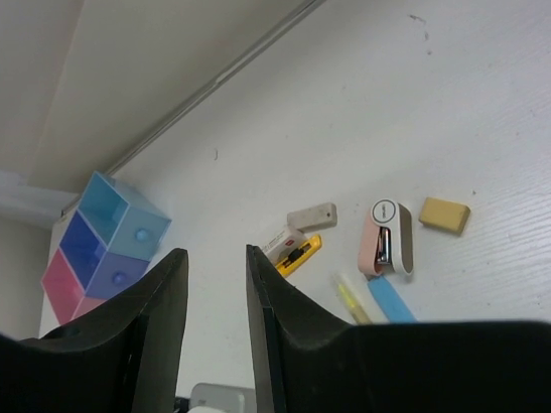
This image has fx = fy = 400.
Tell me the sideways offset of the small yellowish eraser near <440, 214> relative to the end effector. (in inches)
6.9in right
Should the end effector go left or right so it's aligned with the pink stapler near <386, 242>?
right
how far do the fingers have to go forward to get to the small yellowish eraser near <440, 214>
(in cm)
approximately 11.8cm
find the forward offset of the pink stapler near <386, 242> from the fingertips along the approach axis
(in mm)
approximately 111mm
